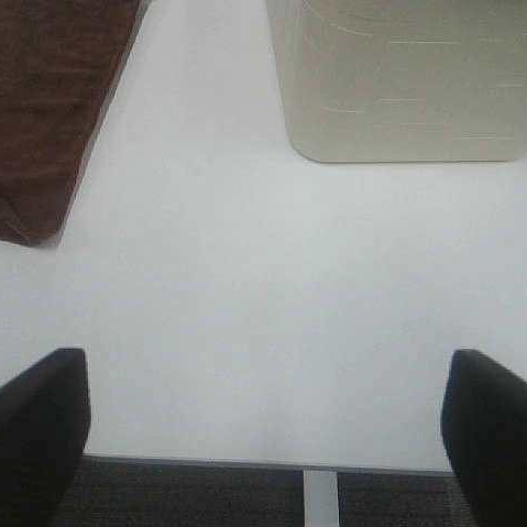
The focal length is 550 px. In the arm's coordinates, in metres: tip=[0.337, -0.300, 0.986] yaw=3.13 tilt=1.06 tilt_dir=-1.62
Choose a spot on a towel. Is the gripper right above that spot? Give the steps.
Towel: at (9, 110)
Where the gripper would land: below the image
Gap right in the image ≈ -0.196 m
Gap up in the image ≈ 0.333 m
Image right, in the arm's axes = (cos(yaw), sin(yaw)) = (cos(3.13), sin(3.13)) = (-1.000, 0.012)
Image up, in the arm's axes = (-sin(yaw), cos(yaw)) = (-0.012, -1.000)
Move = gap right × image right + gap up × image up = -0.196 × (-1.000, 0.012) + 0.333 × (-0.012, -1.000) = (0.192, -0.335) m
Target = tip + move = (0.337, -0.300) + (0.192, -0.335) = (0.529, -0.635) m
Length of the move = √(0.192² + (-0.335)²) = 0.386 m
Lined up (within 0.02 m)? 0.386 ≥ 0.02, so no
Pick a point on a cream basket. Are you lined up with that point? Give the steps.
Cream basket: at (421, 77)
Where the gripper would land: below the image
Gap right in the image ≈ 0.118 m
Gap up in the image ≈ 0.277 m
Image right, in the arm's axes = (cos(yaw), sin(yaw)) = (cos(3.13), sin(3.13)) = (-1.000, 0.012)
Image up, in the arm's axes = (-sin(yaw), cos(yaw)) = (-0.012, -1.000)
Move = gap right × image right + gap up × image up = 0.118 × (-1.000, 0.012) + 0.277 × (-0.012, -1.000) = (-0.121, -0.276) m
Target = tip + move = (0.337, -0.300) + (-0.121, -0.276) = (0.216, -0.576) m
Length of the move = √((-0.121)² + (-0.276)²) = 0.301 m
Lined up (within 0.02 m)? 0.301 ≥ 0.02, so no
